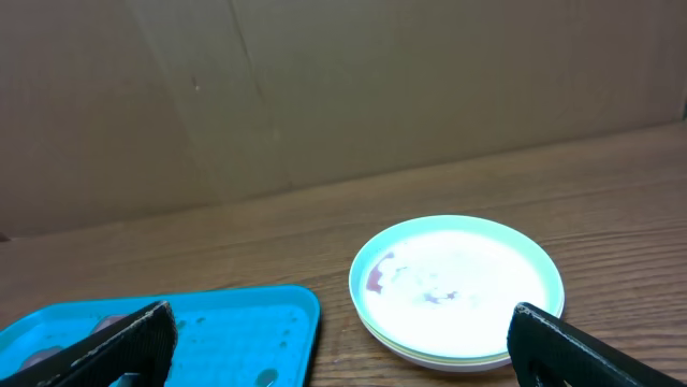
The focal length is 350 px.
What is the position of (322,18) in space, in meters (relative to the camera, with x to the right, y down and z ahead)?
(-0.027, -0.260, 0.521)

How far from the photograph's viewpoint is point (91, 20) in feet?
1.778

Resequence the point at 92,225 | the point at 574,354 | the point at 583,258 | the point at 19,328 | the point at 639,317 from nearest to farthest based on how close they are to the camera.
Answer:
the point at 574,354
the point at 639,317
the point at 583,258
the point at 19,328
the point at 92,225

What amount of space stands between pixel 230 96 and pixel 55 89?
12.41 inches

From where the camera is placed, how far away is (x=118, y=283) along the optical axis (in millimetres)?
503

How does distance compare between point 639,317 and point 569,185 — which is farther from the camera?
point 569,185

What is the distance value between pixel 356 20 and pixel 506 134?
1.012ft

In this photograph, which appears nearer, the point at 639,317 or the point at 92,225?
the point at 639,317

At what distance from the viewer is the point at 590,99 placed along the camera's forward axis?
1.802ft

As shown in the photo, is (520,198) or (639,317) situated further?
(520,198)

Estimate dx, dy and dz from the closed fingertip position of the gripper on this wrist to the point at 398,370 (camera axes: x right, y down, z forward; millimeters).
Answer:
(47, 108, 184)

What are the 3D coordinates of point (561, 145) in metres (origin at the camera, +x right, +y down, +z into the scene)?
(0.367, -0.077, 0.573)

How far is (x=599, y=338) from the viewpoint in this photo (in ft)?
0.864

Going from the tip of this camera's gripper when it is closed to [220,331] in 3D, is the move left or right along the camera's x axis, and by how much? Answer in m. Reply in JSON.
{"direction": "left", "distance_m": 0.124}

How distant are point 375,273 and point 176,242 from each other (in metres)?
0.377

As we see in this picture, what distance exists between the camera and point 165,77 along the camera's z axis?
578mm

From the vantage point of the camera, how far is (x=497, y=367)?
260mm

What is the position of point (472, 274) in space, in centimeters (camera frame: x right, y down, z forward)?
(12.9, 8.0, 33.9)

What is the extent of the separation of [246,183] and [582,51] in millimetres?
596

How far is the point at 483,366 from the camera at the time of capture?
246 millimetres

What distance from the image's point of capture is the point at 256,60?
55.7 cm

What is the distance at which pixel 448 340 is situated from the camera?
0.283 m

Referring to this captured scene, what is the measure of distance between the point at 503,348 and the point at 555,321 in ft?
0.704

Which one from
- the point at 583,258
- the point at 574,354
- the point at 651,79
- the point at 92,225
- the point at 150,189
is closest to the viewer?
the point at 574,354

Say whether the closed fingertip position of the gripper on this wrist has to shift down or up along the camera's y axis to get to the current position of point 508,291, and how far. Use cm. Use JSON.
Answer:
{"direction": "down", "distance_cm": 5.5}

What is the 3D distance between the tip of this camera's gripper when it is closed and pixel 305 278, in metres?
0.329

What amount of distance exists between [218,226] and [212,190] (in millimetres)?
112
